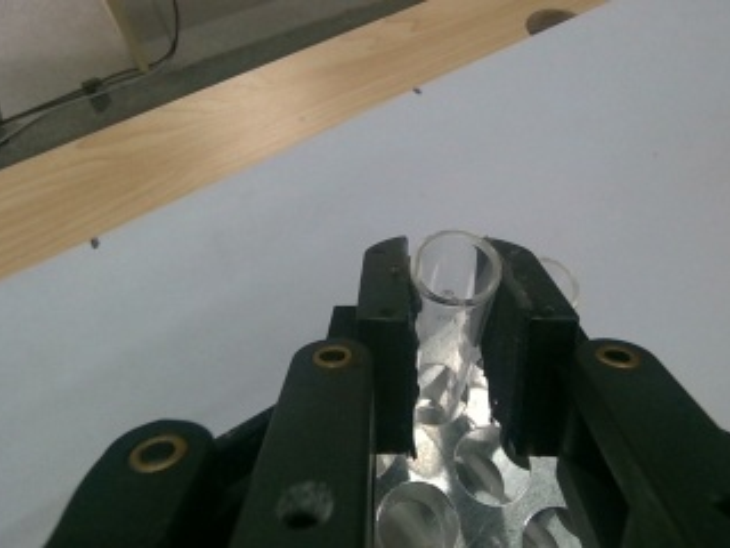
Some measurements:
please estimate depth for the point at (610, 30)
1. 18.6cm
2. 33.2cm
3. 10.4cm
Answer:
2. 33.2cm
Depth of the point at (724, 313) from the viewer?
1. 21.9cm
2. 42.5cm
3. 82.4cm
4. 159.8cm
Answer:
1. 21.9cm
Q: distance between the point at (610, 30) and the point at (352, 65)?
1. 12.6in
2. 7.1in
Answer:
2. 7.1in
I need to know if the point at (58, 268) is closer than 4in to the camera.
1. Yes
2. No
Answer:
2. No
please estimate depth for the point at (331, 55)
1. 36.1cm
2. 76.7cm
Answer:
1. 36.1cm
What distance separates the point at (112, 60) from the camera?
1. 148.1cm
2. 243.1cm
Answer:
1. 148.1cm
